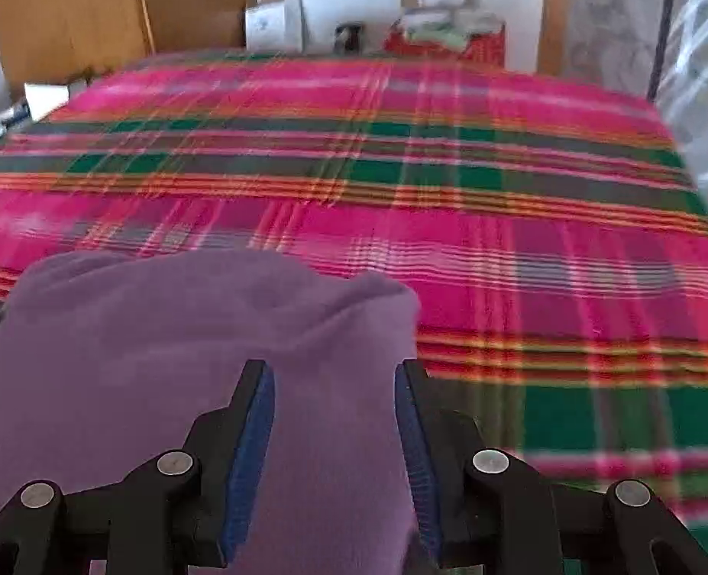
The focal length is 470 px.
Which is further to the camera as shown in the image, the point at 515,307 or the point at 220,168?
the point at 220,168

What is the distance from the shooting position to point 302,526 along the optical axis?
0.486 ft

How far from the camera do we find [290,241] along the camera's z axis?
296mm

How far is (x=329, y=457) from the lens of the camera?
166mm

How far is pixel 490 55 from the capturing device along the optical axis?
109.2 cm

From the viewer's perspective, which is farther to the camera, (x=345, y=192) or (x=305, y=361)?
(x=345, y=192)

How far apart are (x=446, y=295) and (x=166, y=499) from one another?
0.683 ft

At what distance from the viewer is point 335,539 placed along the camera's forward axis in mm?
145

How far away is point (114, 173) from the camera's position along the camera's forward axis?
37.6 centimetres

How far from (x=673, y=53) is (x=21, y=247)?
6.195 ft

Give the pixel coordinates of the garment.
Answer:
(161, 337)

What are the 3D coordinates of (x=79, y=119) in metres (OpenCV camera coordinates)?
(-0.339, -0.201, 0.482)

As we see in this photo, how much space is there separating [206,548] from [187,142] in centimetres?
40.7

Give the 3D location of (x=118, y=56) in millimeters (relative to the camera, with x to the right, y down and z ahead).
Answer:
(-645, -620, 1054)

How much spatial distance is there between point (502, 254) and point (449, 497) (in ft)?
0.733

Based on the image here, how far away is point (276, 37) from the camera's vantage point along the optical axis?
4.376ft

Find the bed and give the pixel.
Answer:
[496, 223]

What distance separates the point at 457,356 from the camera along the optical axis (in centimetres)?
22.8
